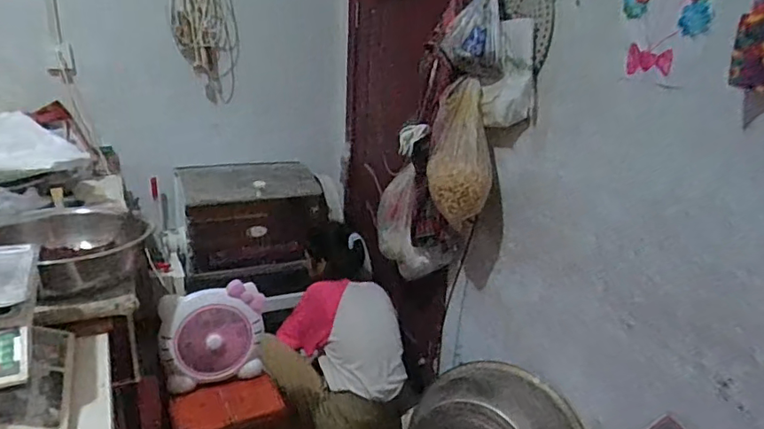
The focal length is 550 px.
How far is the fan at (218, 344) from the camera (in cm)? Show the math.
Edge pixels: (252, 282), (171, 393)
Actual size ~ 35.3 cm
Size in pixels = sqrt((252 - 171)**2 + (393 - 282)**2) = 137 px
Depth = focal length * actual size / size in pixels = 550 * 35.3 / 137 = 141.7 cm
